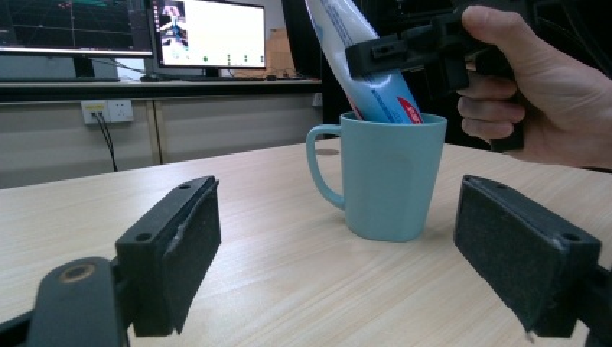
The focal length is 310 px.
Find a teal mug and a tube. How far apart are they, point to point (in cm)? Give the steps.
Teal mug: pixel (390, 152), depth ≈ 23.5 cm
Tube: pixel (381, 99), depth ≈ 23.8 cm
Difference across the image ≈ 4.1 cm
Depth difference = 23.8 − 23.5 = 0.3 cm
Total distance = √(difference across the image² + depth difference²) = √(4.1² + 0.3²) = 4.1 cm
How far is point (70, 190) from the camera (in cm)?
37.6
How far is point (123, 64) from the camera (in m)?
1.604
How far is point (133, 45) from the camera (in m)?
1.525
